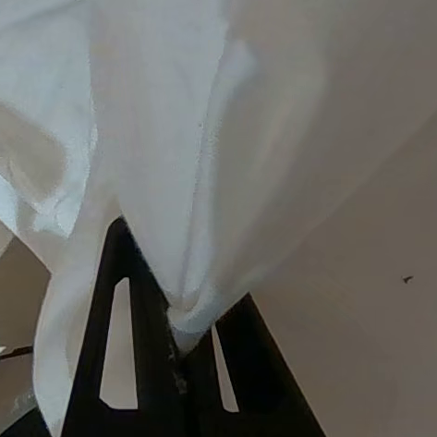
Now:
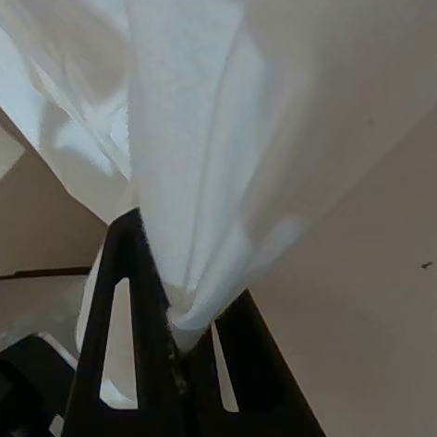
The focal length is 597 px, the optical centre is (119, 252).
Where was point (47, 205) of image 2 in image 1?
[43, 280]
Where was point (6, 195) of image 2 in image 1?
[4, 275]
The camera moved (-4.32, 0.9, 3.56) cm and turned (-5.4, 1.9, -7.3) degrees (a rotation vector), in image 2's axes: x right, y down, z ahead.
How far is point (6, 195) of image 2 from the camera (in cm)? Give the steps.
Same point in image 1: (4, 275)
Lens distortion: small
With the camera's turn undone = (4, 275) rotated by (5.4, -1.9, 7.3) degrees = (-15, 203)
Parallax in x = -15 - 6 = -21 px
Pixels from centre = -15 - 119 = -134 px
Depth = (focal length × move right - pixels from centre × move ahead) / parallax = (597 × (-4.32) - (-134) × 3.56) / (-21) = (-2579.04 - (-477.04)) / (-21) = -2102 / (-21) = 100.1 cm
